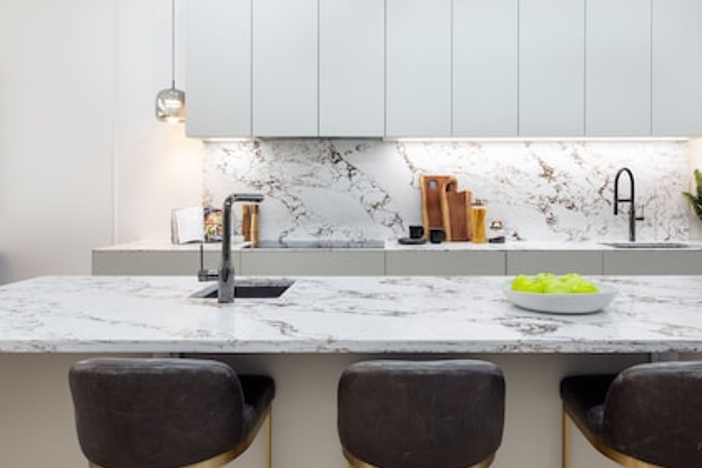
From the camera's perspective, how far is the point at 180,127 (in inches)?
149

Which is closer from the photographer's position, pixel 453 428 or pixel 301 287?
pixel 453 428

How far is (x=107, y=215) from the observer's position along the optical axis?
3825 millimetres

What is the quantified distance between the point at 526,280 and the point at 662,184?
8.49 ft

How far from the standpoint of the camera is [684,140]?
11.7ft

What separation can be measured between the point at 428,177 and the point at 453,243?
0.50 m

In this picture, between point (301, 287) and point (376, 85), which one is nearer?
point (301, 287)

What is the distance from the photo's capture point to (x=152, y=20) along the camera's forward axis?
3.71 metres

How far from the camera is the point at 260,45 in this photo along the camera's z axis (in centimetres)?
333

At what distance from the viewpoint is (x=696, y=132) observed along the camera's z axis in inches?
127

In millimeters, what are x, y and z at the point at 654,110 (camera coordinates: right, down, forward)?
(1855, -752, 3209)

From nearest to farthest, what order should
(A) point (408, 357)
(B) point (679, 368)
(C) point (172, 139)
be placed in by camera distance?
(B) point (679, 368) → (A) point (408, 357) → (C) point (172, 139)

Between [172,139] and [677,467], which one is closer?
[677,467]

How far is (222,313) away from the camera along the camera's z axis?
156 cm

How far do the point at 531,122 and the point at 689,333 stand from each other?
2.23 metres

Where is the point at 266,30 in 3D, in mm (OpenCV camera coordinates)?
(-509, -1242, 3319)

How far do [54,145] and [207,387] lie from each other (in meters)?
3.22

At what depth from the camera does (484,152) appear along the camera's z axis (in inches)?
144

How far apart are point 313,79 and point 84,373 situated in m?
2.47

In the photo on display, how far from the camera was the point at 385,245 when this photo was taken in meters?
3.33

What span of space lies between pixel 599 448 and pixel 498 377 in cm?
36

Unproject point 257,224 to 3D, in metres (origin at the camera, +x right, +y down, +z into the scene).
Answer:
(-0.60, -0.07, 3.60)

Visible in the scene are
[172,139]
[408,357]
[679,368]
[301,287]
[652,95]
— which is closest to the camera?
[679,368]
